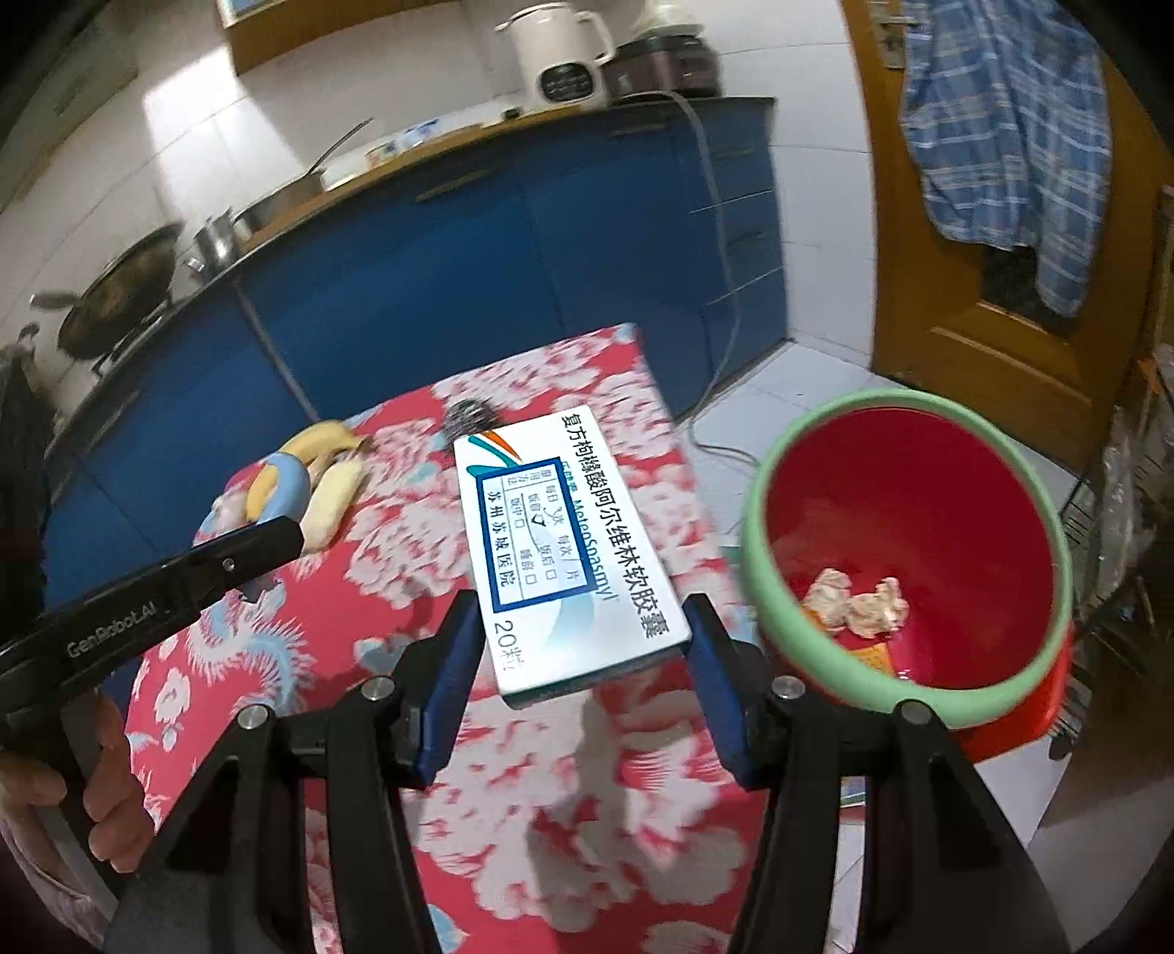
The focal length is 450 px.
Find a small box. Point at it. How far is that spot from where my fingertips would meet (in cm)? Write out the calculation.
Where the fingertips would meet: pixel (587, 610), depth ≈ 12.9 cm
Small box: pixel (601, 614), depth ≈ 10.8 cm
Ahead = object depth - fingertip depth = 10.8 - 12.9 = -2.1 cm
Right of the fingertips ≈ 0.3 cm
Down from the fingertips ≈ -0.5 cm
Straight-line distance = √(ahead² + right² + down²) = √((-2.1)² + 0.3² + (-0.5)²) = 2.2 cm
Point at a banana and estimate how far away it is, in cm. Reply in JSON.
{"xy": [320, 439], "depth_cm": 40.3}
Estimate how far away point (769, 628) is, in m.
0.207
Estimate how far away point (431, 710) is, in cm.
7.2
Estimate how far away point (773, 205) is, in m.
0.978
